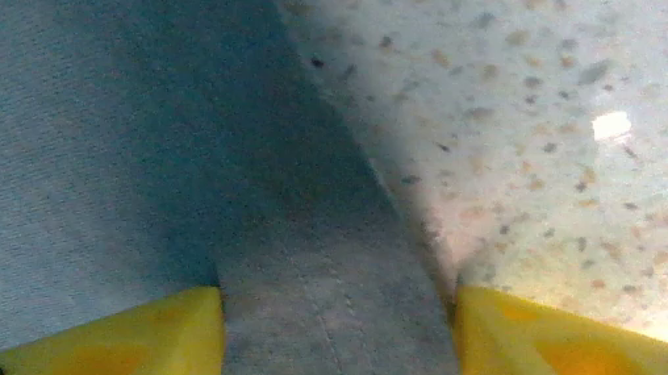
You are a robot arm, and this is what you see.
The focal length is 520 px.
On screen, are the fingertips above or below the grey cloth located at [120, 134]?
Below.
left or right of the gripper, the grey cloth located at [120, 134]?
Left.
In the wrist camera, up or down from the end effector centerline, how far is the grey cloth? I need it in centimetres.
Up: 3.3 cm.
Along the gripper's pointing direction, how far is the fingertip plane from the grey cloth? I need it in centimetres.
Roughly 0.6 cm.
